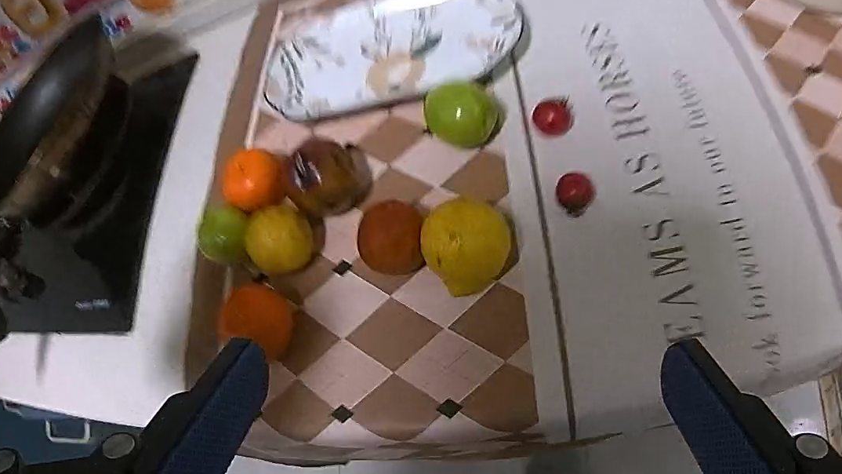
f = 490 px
A slot cut to match the width of the green apple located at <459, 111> is used for the plate located at <390, 48>. Is the slot too narrow or too wide for it? -> too narrow
If you could just squeeze the green apple through an opening, would the plate located at <390, 48> make it through that same opening? -> no
